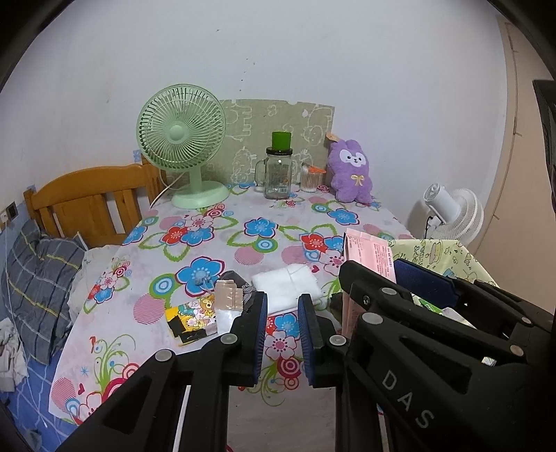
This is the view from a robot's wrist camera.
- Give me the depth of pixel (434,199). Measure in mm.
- 631 mm
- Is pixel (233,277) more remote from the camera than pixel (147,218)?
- no
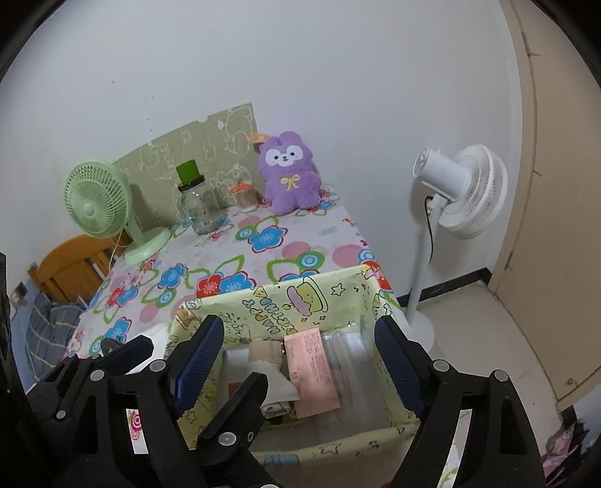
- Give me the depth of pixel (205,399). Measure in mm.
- 188 mm
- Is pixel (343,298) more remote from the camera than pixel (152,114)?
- no
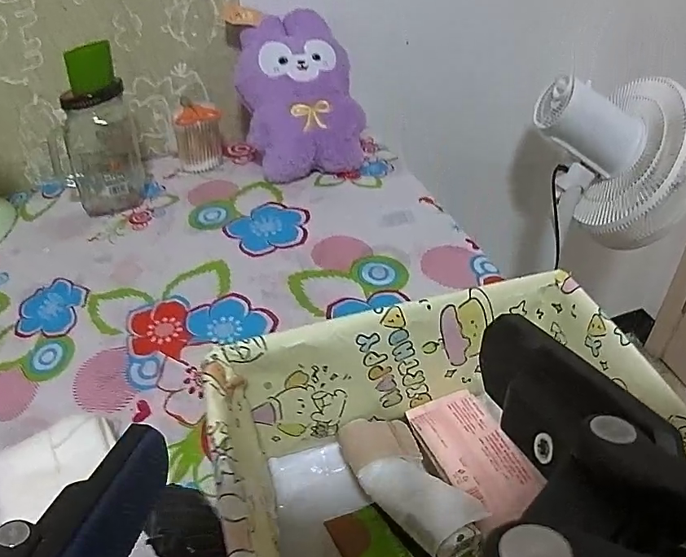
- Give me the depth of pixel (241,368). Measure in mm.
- 223 mm
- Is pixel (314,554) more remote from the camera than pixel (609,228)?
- no
